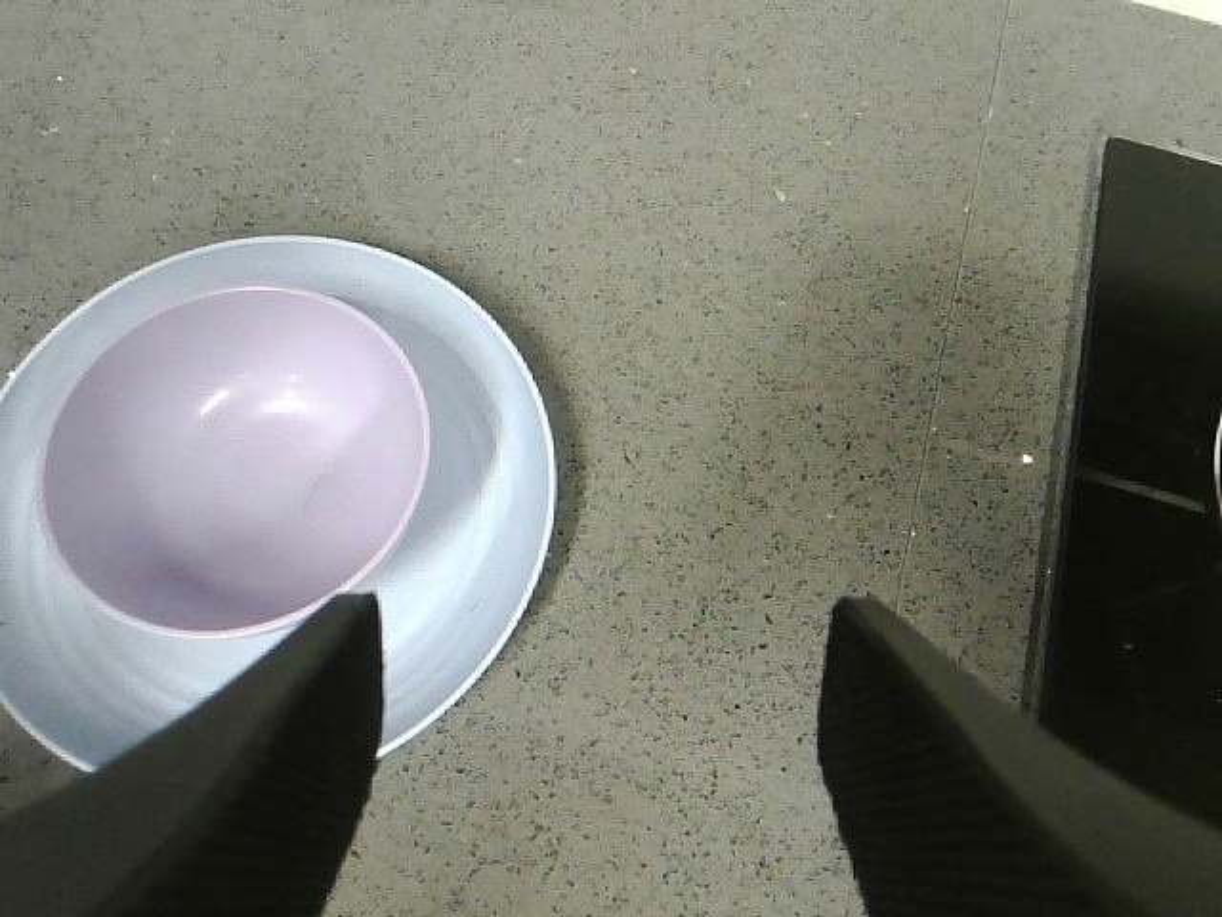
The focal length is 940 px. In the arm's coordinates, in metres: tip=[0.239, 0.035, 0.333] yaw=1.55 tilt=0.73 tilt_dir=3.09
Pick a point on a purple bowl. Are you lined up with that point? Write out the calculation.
Purple bowl: at (235, 469)
Where the gripper would land, going straight down: (570, 742)
Error right in the picture ≈ -0.139 m
Error up in the picture ≈ 0.103 m
Picture right, in the arm's axes = (cos(yaw), sin(yaw)) = (cos(1.55), sin(1.55)) = (0.021, 1.000)
Picture up, in the arm's axes = (-sin(yaw), cos(yaw)) = (-1.000, 0.021)
Move = error right × picture right + error up × picture up = -0.139 × (0.021, 1.000) + 0.103 × (-1.000, 0.021) = (-0.106, -0.137) m
New position = tip + move = (0.239, 0.035) + (-0.106, -0.137) = (0.133, -0.102) m
Distance to move = √((-0.106)² + (-0.137)²) = 0.173 m
Lined up (within 0.02 m)? 0.173 ≥ 0.02, so no
